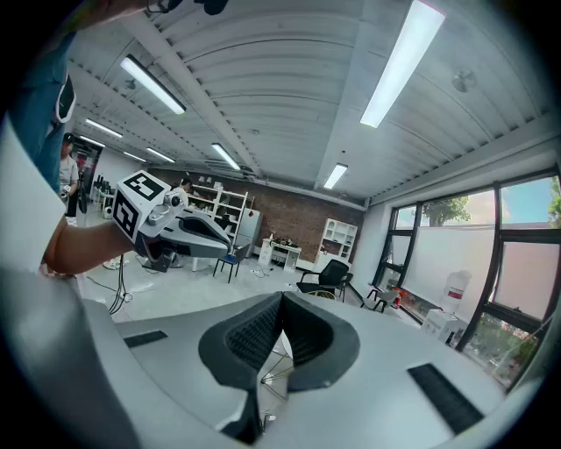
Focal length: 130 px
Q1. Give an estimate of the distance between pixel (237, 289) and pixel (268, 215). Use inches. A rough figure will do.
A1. Roughly 129 in in a straight line.

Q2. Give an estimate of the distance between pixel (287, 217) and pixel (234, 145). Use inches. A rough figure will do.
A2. Roughly 123 in in a straight line.

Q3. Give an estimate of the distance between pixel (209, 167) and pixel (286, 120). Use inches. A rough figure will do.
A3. Roughly 168 in in a straight line.

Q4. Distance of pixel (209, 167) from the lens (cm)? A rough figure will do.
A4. I'd estimate 495 cm.

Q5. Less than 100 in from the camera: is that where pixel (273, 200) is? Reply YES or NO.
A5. NO

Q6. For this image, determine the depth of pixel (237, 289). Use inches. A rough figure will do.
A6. I'd estimate 101 in.

